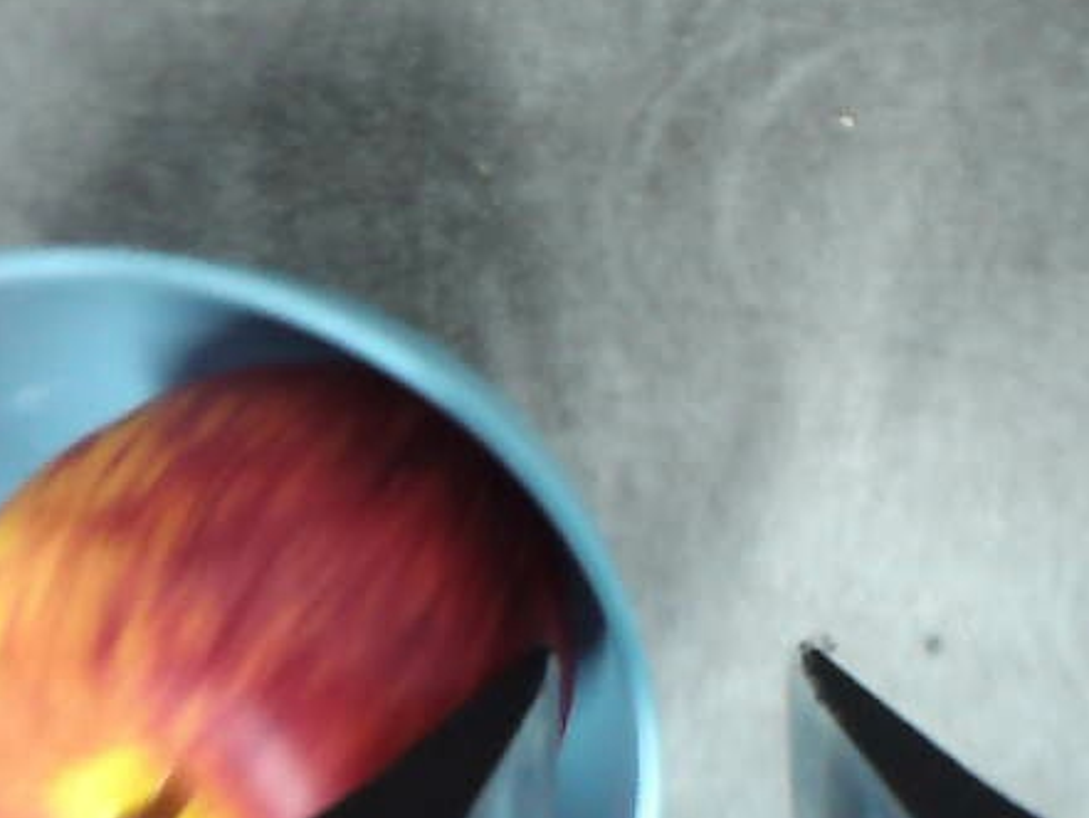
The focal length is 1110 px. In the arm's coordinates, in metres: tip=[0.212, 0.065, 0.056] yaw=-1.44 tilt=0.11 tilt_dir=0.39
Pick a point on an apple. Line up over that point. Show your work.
Apple: at (235, 599)
Going straight down, the gripper lands at: (689, 533)
Gap right in the image: about -0.044 m
Gap up in the image: about 0.017 m, ignoring height (the point only appears below the landing spot because of the viewpoint)
Image right, in the arm's axes = (cos(yaw), sin(yaw)) = (cos(-1.44), sin(-1.44)) = (0.130, -0.991)
Image up, in the arm's axes = (-sin(yaw), cos(yaw)) = (0.991, 0.130)
Move = gap right * image right + gap up * image up = -0.044 * (0.130, -0.991) + 0.017 * (0.991, 0.130) = (0.011, 0.046) m
New position = tip + move = (0.212, 0.065) + (0.011, 0.046) = (0.223, 0.111) m
Distance to move = sqrt(0.011^2 + 0.046^2) = 0.047 m
Lined up before the move (within 0.02 m)? 0.047 >= 0.02, so no
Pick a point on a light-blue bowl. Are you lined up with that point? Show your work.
Light-blue bowl: at (11, 352)
Going straight down, the gripper lands at: (689, 533)
Gap right in the image: about -0.089 m
Gap up in the image: about 0.034 m
Image right, in the arm's axes = (cos(yaw), sin(yaw)) = (cos(-1.44), sin(-1.44)) = (0.130, -0.991)
Image up, in the arm's axes = (-sin(yaw), cos(yaw)) = (0.991, 0.130)
Move = gap right * image right + gap up * image up = -0.089 * (0.130, -0.991) + 0.034 * (0.991, 0.130) = (0.022, 0.093) m
New position = tip + move = (0.212, 0.065) + (0.022, 0.093) = (0.234, 0.158) m
Distance to move = sqrt(0.022^2 + 0.093^2) = 0.096 m
Lined up (within 0.02 m)? 0.096 >= 0.02, so no
